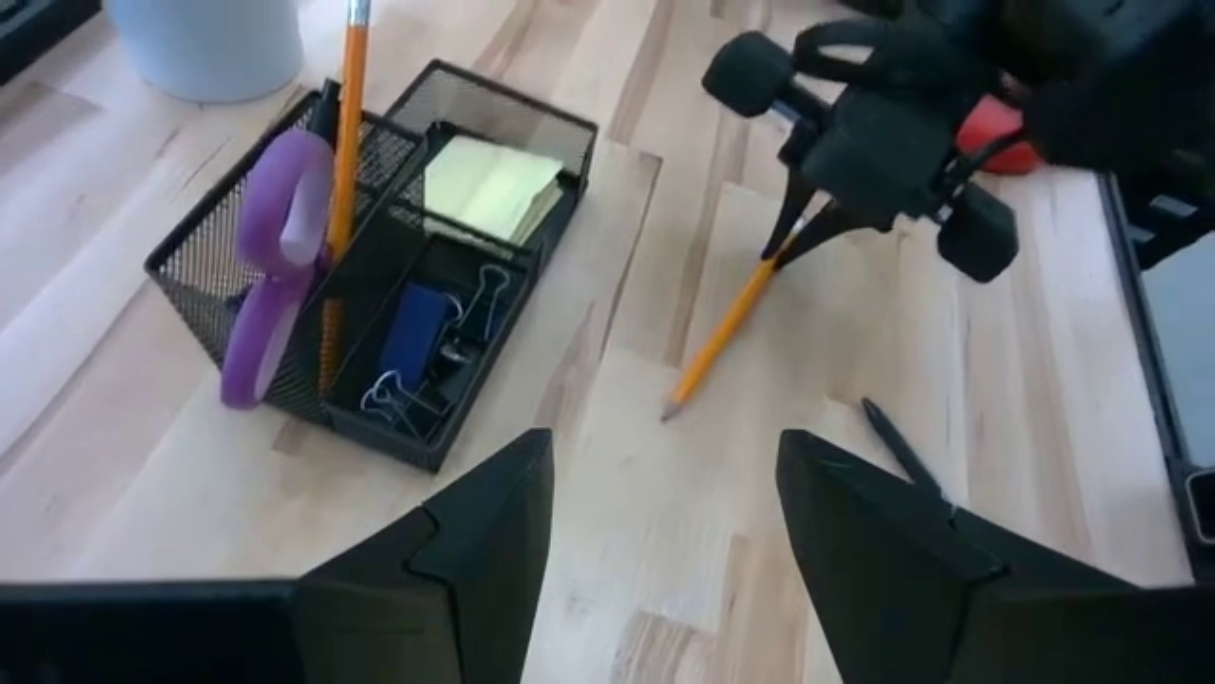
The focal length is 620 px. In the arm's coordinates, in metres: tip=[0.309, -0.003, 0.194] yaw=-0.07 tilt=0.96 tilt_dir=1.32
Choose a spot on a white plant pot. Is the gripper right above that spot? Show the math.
White plant pot: at (213, 48)
Spot straight below the gripper: (532, 630)
Error right in the image ≈ -0.201 m
Error up in the image ≈ 0.278 m
Image right, in the arm's axes = (cos(yaw), sin(yaw)) = (cos(-0.07), sin(-0.07)) = (0.998, -0.070)
Image up, in the arm's axes = (-sin(yaw), cos(yaw)) = (0.070, 0.998)
Move = error right × image right + error up × image up = -0.201 × (0.998, -0.070) + 0.278 × (0.070, 0.998) = (-0.181, 0.292) m
Goal = tip + move = (0.309, -0.003) + (-0.181, 0.292) = (0.128, 0.289) m
Distance to move = √((-0.181)² + 0.292²) = 0.344 m
Lined up (within 0.02 m)? 0.344 ≥ 0.02, so no
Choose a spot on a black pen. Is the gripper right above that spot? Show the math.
Black pen: at (904, 455)
Spot straight below the gripper: (532, 630)
Error right in the image ≈ 0.199 m
Error up in the image ≈ 0.093 m
Image right, in the arm's axes = (cos(yaw), sin(yaw)) = (cos(-0.07), sin(-0.07)) = (0.998, -0.070)
Image up, in the arm's axes = (-sin(yaw), cos(yaw)) = (0.070, 0.998)
Move = error right × image right + error up × image up = 0.199 × (0.998, -0.070) + 0.093 × (0.070, 0.998) = (0.205, 0.079) m
Goal = tip + move = (0.309, -0.003) + (0.205, 0.079) = (0.514, 0.076) m
Distance to move = √(0.205² + 0.079²) = 0.220 m
Lined up (within 0.02 m)? 0.220 ≥ 0.02, so no
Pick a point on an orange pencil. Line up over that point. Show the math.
Orange pencil: at (352, 113)
Spot straight below the gripper: (532, 630)
Error right in the image ≈ -0.097 m
Error up in the image ≈ 0.166 m
Image right, in the arm's axes = (cos(yaw), sin(yaw)) = (cos(-0.07), sin(-0.07)) = (0.998, -0.070)
Image up, in the arm's axes = (-sin(yaw), cos(yaw)) = (0.070, 0.998)
Move = error right × image right + error up × image up = -0.097 × (0.998, -0.070) + 0.166 × (0.070, 0.998) = (-0.085, 0.172) m
Goal = tip + move = (0.309, -0.003) + (-0.085, 0.172) = (0.224, 0.169) m
Distance to move = √((-0.085)² + 0.172²) = 0.192 m
Lined up to begin with (within 0.02 m)? 0.192 ≥ 0.02, so no
